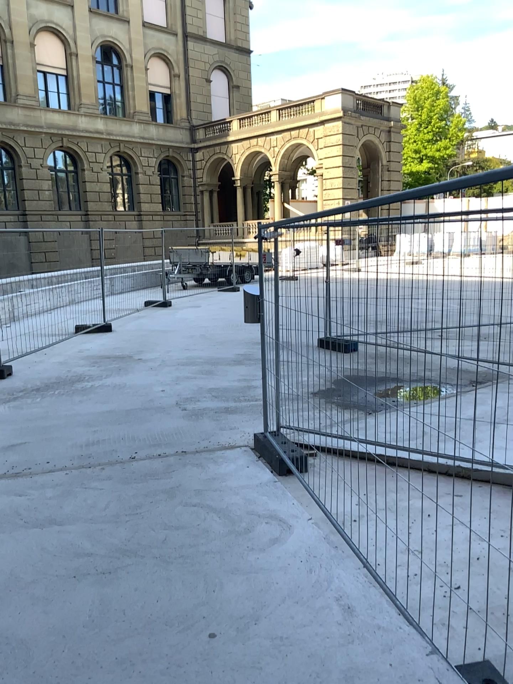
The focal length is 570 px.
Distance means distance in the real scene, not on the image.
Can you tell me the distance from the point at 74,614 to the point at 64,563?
0.54m

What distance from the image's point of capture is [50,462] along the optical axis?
183 inches

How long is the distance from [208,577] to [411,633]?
0.94m

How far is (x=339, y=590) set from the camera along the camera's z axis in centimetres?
250

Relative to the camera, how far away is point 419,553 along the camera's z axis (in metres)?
3.21

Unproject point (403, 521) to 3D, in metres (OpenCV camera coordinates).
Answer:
(0.93, 1.17, 3.57)

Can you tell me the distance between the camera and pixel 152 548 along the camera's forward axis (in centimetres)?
302

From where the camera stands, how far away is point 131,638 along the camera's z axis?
2205mm

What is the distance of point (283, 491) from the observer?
388cm

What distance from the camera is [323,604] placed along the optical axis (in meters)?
2.39

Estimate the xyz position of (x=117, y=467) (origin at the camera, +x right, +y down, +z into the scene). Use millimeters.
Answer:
(-1080, 1043, 4457)

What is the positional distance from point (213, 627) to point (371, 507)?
179 centimetres

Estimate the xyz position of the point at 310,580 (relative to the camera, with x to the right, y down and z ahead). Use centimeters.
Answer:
(25, 112, 260)

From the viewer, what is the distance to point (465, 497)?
3.75 m

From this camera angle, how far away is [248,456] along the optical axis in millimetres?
4723
